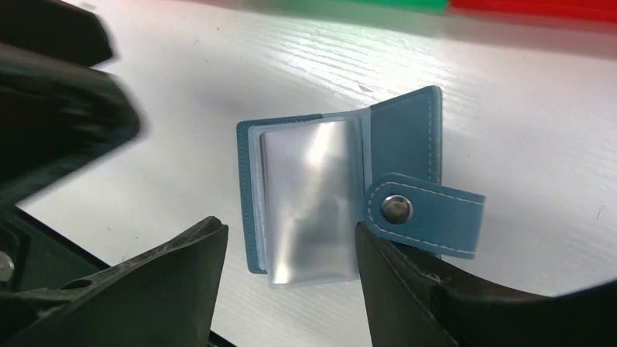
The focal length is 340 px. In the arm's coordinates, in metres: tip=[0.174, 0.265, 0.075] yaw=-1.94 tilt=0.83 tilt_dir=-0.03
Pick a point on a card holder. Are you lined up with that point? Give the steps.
Card holder: at (402, 125)
Spot straight below the gripper: (320, 206)
Error right in the picture ≈ 0.046 m
Error up in the picture ≈ 0.045 m
Picture right, in the arm's axes = (cos(yaw), sin(yaw)) = (cos(-1.94), sin(-1.94)) = (-0.361, -0.933)
Picture up, in the arm's axes = (-sin(yaw), cos(yaw)) = (0.933, -0.361)
Move = error right × picture right + error up × picture up = 0.046 × (-0.361, -0.933) + 0.045 × (0.933, -0.361) = (0.025, -0.059) m
Goal = tip + move = (0.174, 0.265) + (0.025, -0.059) = (0.199, 0.206) m
Distance to move = √(0.025² + (-0.059)²) = 0.064 m
Lined up (within 0.02 m)? 0.064 ≥ 0.02, so no
